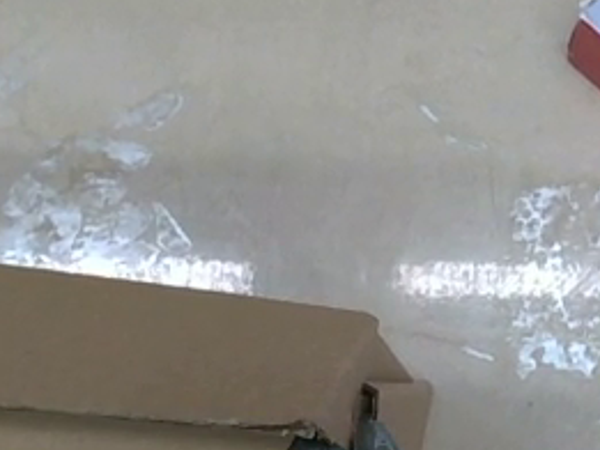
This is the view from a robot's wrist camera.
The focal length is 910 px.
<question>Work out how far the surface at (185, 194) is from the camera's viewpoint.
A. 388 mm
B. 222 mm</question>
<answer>A. 388 mm</answer>
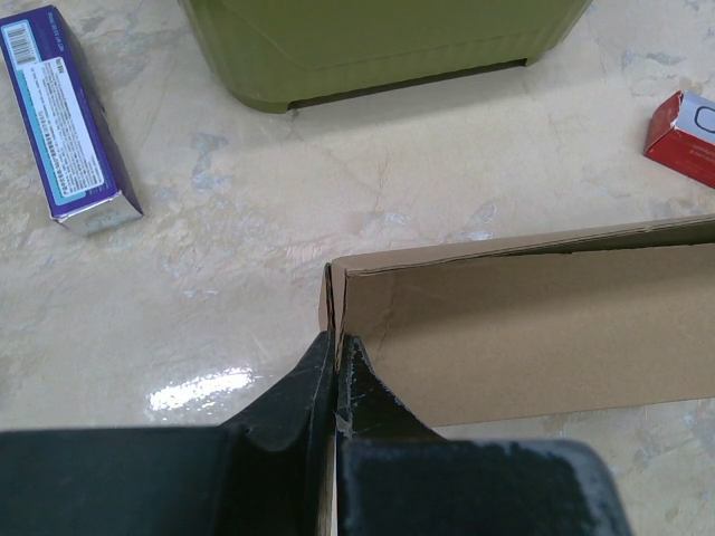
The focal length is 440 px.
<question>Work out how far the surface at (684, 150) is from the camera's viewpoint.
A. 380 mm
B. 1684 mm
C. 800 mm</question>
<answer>A. 380 mm</answer>
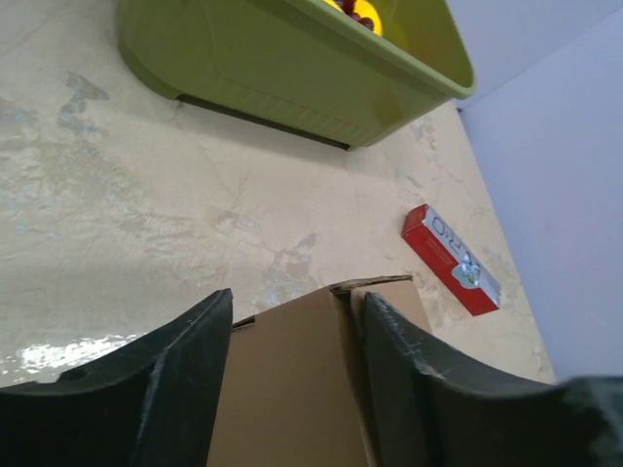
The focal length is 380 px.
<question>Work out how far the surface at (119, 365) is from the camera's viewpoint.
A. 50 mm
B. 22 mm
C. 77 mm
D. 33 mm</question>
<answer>C. 77 mm</answer>
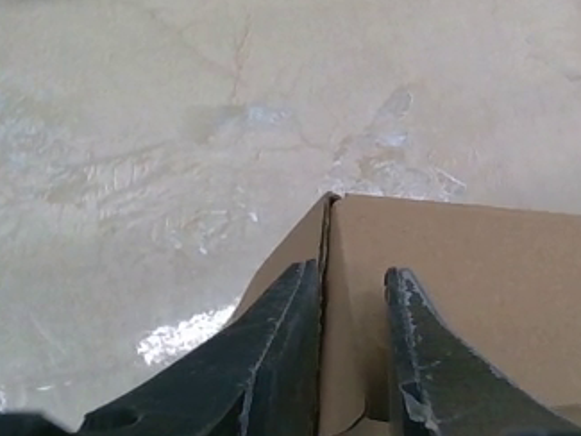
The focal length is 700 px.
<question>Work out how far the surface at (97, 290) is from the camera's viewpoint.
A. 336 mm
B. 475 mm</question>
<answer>A. 336 mm</answer>
